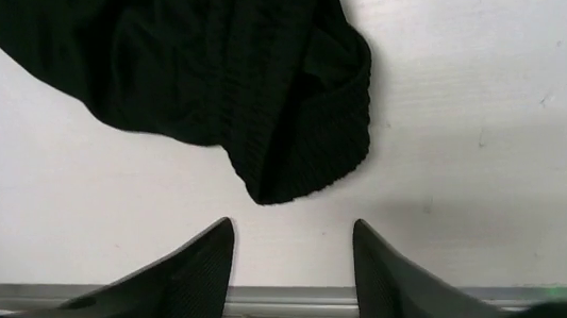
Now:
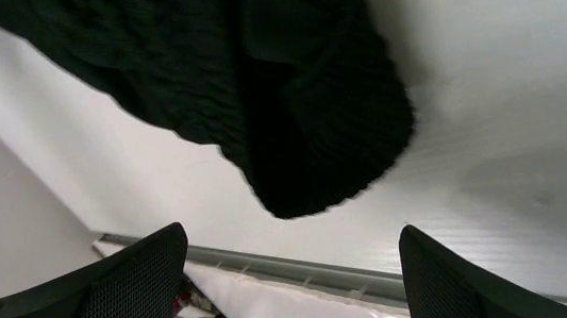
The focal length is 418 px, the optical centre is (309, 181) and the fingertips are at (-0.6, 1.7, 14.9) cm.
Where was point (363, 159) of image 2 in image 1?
[338, 159]
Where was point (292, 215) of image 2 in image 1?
[266, 202]
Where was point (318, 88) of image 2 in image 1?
[337, 102]
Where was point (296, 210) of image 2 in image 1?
[270, 196]
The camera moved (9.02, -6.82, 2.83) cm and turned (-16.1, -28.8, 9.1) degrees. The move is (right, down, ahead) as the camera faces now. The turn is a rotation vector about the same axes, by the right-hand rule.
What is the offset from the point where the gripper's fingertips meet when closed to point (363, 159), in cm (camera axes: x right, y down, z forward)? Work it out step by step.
In image 1: (338, 159)
Lens distortion: small
With the camera's turn undone = (338, 159) rotated by (16.1, 28.8, -9.1) degrees = (573, -8)
Shift in x = 573 − 363 = 210 px
Pixels from centre = 573 − 309 = 264 px
Depth = (focal length × move right − pixels from centre × move ahead) / shift = (418 × 9.02 − 264 × 2.83) / 210 = (3770.36 − 747.12) / 210 = 3023.24 / 210 = 14.4 cm
Right of the camera = (x − centre x) × depth / focal length = (363 − 309) × 14.4 / 418 = 1.9 cm
Down from the camera = (y − centre y) × depth / focal length = (159 − 181) × 14.4 / 418 = -0.8 cm
From the fingertips = (right, down, depth) − fingertips = (1.9, -0.8, 14.4) − (-0.6, 1.7, 14.9) = (2.5, -2.5, -0.5) cm
Would the fingertips close on that exact spot? no
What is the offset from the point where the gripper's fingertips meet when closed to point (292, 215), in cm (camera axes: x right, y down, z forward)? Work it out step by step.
In image 1: (266, 202)
Lens distortion: small
With the camera's turn undone = (266, 202) rotated by (16.1, 28.8, -9.1) degrees = (482, 66)
Shift in x = 482 − 292 = 190 px
Pixels from centre = 482 − 309 = 173 px
Depth = (focal length × move right − pixels from centre × move ahead) / shift = (418 × 9.02 − 173 × 2.83) / 190 = (3770.36 − 489.59) / 190 = 3280.77 / 190 = 17.3 cm
Right of the camera = (x − centre x) × depth / focal length = (292 − 309) × 17.3 / 418 = -0.7 cm
Down from the camera = (y − centre y) × depth / focal length = (215 − 181) × 17.3 / 418 = 1.4 cm
From the fingertips = (right, down, depth) − fingertips = (-0.7, 1.4, 17.3) − (-0.6, 1.7, 14.9) = (-0.1, -0.3, 2.4) cm
Would the fingertips close on that exact spot? no
